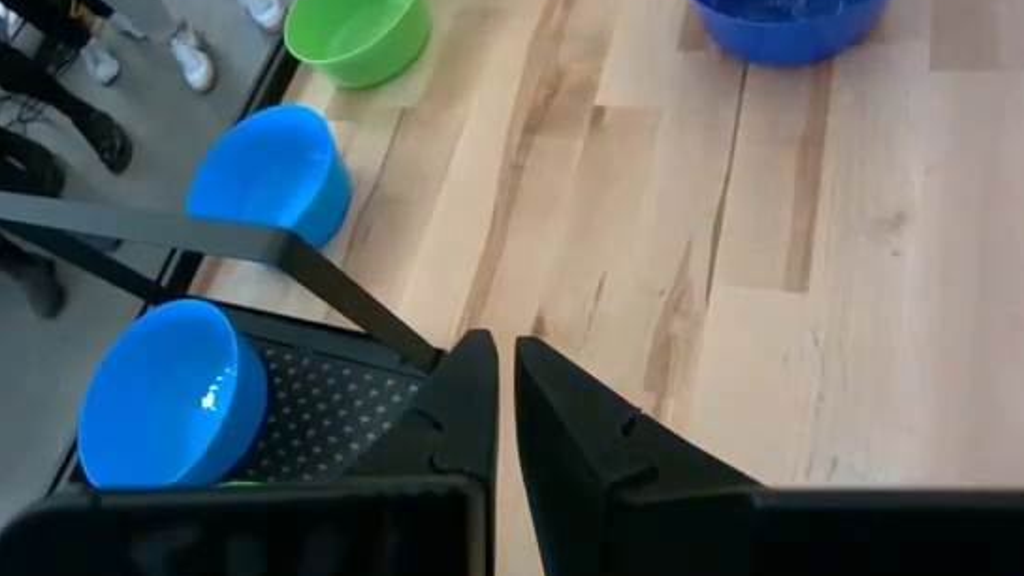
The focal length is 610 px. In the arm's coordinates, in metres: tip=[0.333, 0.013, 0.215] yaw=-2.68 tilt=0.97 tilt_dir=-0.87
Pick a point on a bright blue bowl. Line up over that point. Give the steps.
Bright blue bowl: pixel (270, 181)
Spot straight below the gripper: (631, 536)
Error right in the image: about -0.230 m
Error up in the image: about 0.262 m
Image right, in the arm's axes = (cos(yaw), sin(yaw)) = (cos(-2.68), sin(-2.68)) = (-0.895, -0.445)
Image up, in the arm's axes = (-sin(yaw), cos(yaw)) = (0.445, -0.895)
Move = error right * image right + error up * image up = -0.230 * (-0.895, -0.445) + 0.262 * (0.445, -0.895) = (0.322, -0.132) m
Goal = tip + move = (0.333, 0.013) + (0.322, -0.132) = (0.655, -0.119) m
Distance to move = sqrt(0.322^2 + (-0.132)^2) = 0.348 m
Already lined up (within 0.02 m)? 0.348 >= 0.02, so no
